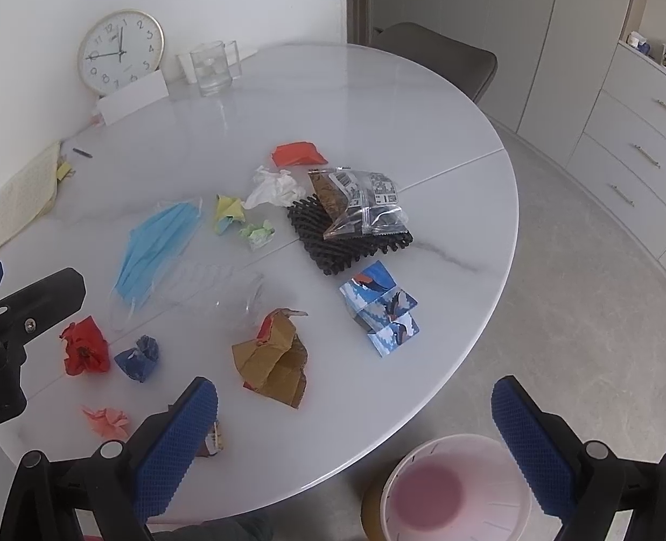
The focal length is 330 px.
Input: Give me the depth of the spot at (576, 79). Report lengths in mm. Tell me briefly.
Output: 1182 millimetres or so.
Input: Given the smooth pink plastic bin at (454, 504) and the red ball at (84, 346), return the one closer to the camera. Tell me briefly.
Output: The red ball, I think.
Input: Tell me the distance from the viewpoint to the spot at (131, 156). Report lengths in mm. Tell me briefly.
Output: Looks like 558 millimetres.
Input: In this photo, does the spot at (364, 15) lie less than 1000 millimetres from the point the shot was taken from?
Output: Nope.
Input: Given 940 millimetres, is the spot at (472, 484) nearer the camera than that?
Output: Yep.
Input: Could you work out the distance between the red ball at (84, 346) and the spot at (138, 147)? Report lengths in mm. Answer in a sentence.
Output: They're about 464 millimetres apart.
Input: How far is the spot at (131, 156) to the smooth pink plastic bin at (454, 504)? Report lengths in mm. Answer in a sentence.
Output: I get 991 millimetres.
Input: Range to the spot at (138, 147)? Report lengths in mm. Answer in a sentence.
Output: The spot at (138, 147) sits about 576 millimetres away.
